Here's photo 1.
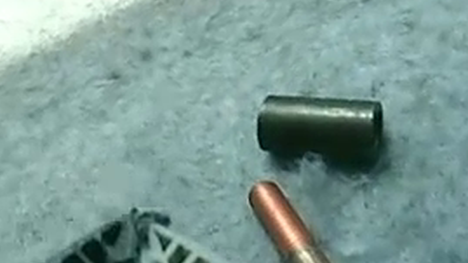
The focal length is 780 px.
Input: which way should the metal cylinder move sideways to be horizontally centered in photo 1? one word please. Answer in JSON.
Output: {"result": "left"}
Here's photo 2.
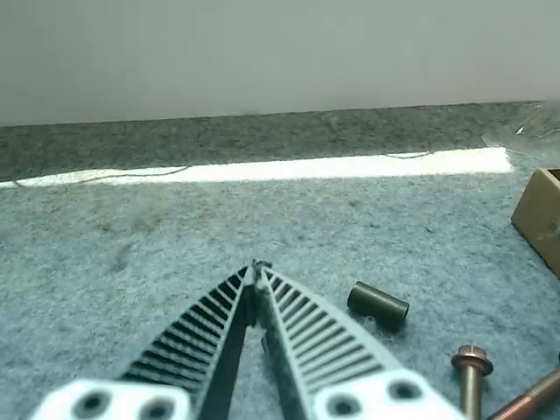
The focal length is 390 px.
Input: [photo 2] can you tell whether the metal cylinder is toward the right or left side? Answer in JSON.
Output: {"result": "right"}
